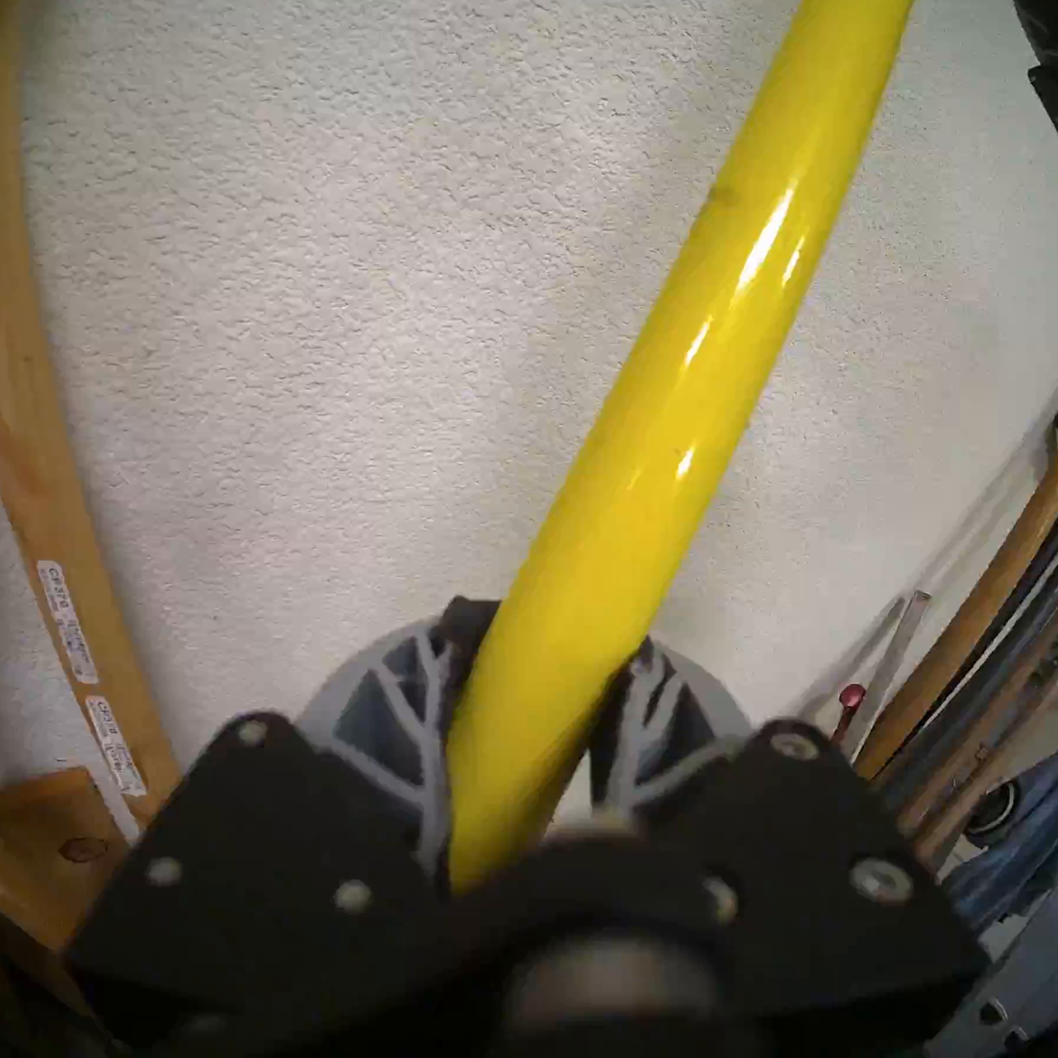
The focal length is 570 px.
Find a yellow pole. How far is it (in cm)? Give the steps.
Position in the image: (618, 529)
Edges: (629, 355), (749, 415)
Apparent size = sqrt((749 - 629)**2 + (415 - 355)**2) = 134 px
Real size ~ 2.6 cm
Distance from the camera = focal length * real size / apparent size = 570 * 2.6 / 134 = 11.1 cm
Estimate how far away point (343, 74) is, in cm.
20.3
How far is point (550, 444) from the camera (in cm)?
31.7
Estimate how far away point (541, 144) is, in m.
0.24
